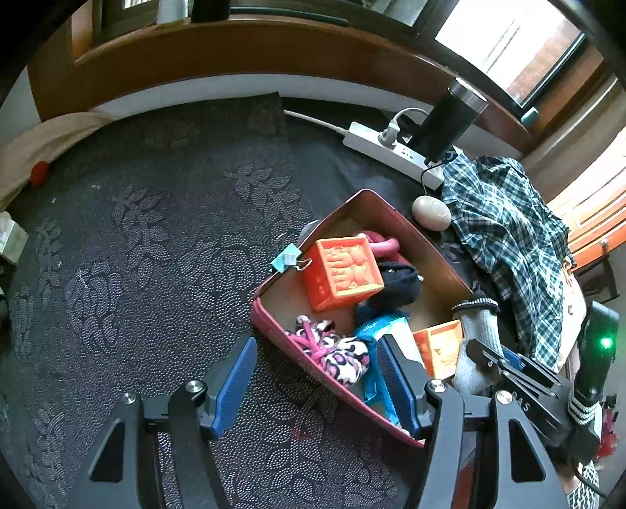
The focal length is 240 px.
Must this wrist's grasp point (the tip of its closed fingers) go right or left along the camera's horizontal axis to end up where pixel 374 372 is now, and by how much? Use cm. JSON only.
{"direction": "right", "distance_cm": 5.5}

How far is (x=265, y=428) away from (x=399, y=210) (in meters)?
0.32

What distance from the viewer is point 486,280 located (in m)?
0.34

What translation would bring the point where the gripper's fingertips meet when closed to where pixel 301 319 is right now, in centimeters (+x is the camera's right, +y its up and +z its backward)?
(-1.2, -0.5, -8.3)

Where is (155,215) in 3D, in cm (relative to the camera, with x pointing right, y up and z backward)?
(-18.3, 6.8, -22.6)

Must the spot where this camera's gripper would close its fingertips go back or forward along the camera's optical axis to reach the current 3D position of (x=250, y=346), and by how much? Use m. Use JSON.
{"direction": "back", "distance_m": 0.024}

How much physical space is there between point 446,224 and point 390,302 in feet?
0.61

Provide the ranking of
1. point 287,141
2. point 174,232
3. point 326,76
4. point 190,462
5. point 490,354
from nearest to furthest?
1. point 190,462
2. point 490,354
3. point 174,232
4. point 287,141
5. point 326,76

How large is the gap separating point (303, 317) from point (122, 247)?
0.705ft

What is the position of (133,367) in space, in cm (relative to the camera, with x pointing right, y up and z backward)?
(-17.3, -8.8, -16.8)

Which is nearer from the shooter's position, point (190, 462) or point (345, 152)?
point (190, 462)

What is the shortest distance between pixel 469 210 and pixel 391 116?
278 millimetres

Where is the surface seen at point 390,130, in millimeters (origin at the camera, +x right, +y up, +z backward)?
(121, 231, -324)

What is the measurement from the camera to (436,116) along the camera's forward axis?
0.31m

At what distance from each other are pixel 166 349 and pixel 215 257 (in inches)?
4.12

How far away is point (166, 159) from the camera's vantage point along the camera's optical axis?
253 mm

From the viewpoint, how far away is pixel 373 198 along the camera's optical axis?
0.819 ft

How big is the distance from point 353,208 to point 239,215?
0.424 ft

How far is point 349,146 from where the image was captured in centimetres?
35.1

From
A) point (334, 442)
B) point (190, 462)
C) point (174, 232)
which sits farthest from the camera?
point (174, 232)

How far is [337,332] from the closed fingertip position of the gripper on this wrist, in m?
0.11

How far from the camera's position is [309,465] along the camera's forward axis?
0.588ft

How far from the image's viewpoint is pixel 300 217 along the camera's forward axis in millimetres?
275

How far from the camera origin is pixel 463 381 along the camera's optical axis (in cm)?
19.0

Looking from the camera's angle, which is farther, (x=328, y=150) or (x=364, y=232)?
(x=328, y=150)

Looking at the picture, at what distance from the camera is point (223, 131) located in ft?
0.97

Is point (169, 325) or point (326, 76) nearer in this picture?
point (169, 325)
